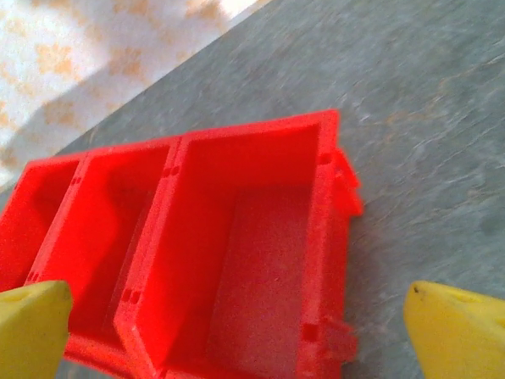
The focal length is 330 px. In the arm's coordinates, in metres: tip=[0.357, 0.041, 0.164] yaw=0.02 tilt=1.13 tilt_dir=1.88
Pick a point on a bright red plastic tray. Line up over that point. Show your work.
Bright red plastic tray: pixel (197, 243)
Going straight down, the gripper lands at: (329, 333)
Gap right in the picture ≈ -0.099 m
Gap up in the picture ≈ 0.072 m
Picture right, in the arm's axes = (cos(yaw), sin(yaw)) = (cos(0.02), sin(0.02)) = (1.000, 0.020)
Picture up, in the arm's axes = (-sin(yaw), cos(yaw)) = (-0.020, 1.000)
Move = gap right * picture right + gap up * picture up = -0.099 * (1.000, 0.020) + 0.072 * (-0.020, 1.000) = (-0.100, 0.070) m
Target = tip + move = (0.357, 0.041) + (-0.100, 0.070) = (0.257, 0.111) m
Distance to move = sqrt((-0.100)^2 + 0.070^2) = 0.122 m
Lined up to begin with (within 0.02 m)? 0.122 >= 0.02, so no
